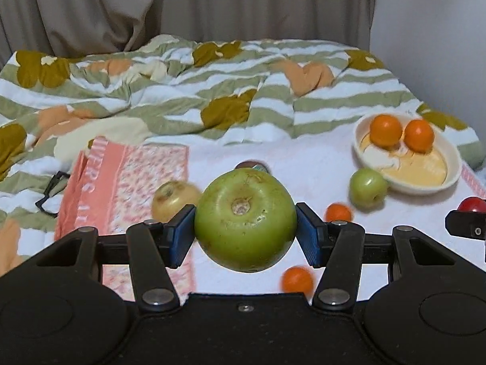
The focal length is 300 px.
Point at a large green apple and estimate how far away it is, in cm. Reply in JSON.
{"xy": [245, 216], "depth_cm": 12.4}
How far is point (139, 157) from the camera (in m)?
0.489
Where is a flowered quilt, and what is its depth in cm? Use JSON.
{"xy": [176, 90], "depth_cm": 94.6}
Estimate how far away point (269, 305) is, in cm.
6.1
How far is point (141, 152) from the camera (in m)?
0.504
